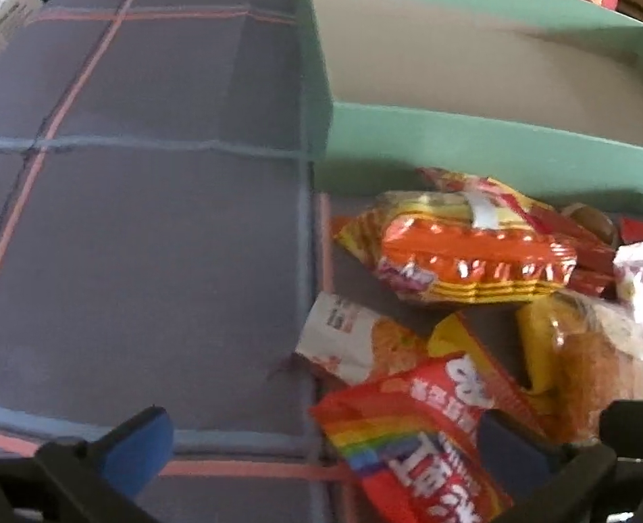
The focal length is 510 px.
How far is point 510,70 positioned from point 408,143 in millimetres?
201

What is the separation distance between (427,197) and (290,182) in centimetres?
10.1

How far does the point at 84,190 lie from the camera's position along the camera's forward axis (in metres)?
0.242

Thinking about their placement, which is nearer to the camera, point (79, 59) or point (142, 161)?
point (142, 161)

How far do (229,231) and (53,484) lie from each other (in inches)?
6.86

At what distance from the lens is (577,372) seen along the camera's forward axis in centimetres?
17.7

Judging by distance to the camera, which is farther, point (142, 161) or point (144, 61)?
point (144, 61)

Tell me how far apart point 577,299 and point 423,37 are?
267 millimetres

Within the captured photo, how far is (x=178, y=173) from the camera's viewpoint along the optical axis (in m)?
0.257

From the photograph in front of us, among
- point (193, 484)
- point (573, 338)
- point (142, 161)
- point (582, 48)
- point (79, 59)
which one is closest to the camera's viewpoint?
point (193, 484)

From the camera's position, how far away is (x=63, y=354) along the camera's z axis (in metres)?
0.187

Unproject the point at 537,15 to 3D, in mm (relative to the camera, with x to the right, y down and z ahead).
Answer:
(210, -244, 417)

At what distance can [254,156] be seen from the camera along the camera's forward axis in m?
0.272

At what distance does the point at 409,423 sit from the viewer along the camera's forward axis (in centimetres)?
15.5

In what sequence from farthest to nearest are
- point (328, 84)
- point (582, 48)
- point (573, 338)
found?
point (582, 48)
point (328, 84)
point (573, 338)

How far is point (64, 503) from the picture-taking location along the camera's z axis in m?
0.069

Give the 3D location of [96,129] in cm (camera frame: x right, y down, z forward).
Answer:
(-13.3, -8.0, 27.2)

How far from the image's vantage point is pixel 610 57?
44.6 cm

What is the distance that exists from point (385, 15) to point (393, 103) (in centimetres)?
13.0

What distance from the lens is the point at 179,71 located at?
0.314 metres

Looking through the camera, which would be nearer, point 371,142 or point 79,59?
point 371,142

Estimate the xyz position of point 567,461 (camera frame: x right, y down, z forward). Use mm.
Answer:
(52, 41, 90)

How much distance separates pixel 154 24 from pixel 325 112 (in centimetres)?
20.9
